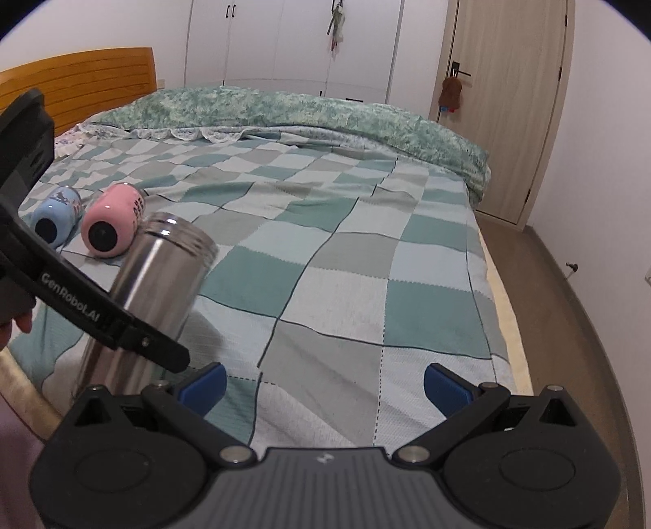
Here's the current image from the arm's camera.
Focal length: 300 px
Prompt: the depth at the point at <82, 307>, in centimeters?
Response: 10.7 cm.

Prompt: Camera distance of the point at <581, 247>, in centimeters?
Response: 121.9 cm.

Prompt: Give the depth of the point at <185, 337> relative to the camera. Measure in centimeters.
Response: 24.5 cm.

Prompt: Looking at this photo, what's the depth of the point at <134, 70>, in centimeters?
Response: 135.2 cm.

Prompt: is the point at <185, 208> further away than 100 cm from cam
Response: No.

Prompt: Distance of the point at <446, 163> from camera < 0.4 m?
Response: No.

